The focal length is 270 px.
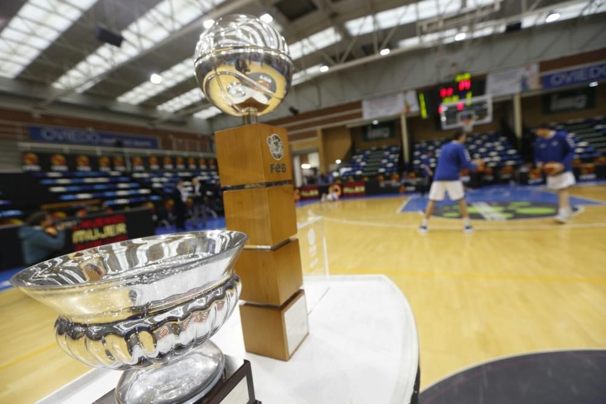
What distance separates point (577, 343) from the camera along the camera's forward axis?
125 cm

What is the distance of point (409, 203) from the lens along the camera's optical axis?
7133 millimetres

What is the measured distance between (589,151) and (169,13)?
14.2 meters

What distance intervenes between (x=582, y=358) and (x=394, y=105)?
12.1 m

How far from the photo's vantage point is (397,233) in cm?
388

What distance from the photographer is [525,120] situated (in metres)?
11.4

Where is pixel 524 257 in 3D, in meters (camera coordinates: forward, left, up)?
(2.45, -2.01, -0.51)

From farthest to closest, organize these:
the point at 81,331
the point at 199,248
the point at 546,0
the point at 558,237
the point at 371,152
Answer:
the point at 371,152 > the point at 546,0 > the point at 558,237 > the point at 199,248 > the point at 81,331

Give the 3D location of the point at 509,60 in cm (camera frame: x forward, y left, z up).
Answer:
(1078, -824, 565)

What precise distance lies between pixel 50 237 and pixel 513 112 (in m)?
13.9

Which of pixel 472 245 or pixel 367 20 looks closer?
pixel 472 245

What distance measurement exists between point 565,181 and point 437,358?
138 inches

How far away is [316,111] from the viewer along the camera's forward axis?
13.9m

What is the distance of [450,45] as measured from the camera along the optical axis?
11289 millimetres

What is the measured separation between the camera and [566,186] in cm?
333

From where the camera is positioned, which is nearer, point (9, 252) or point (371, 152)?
point (9, 252)

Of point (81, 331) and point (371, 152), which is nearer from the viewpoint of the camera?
point (81, 331)

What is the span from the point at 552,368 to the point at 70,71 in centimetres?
1424

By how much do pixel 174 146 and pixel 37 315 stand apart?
13.9 m

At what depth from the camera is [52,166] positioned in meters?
8.46

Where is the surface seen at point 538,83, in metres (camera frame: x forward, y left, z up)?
(10.00, -8.69, 4.39)

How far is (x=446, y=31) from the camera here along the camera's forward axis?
10.3 metres

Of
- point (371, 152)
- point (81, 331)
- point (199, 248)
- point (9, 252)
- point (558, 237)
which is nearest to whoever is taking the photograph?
point (81, 331)
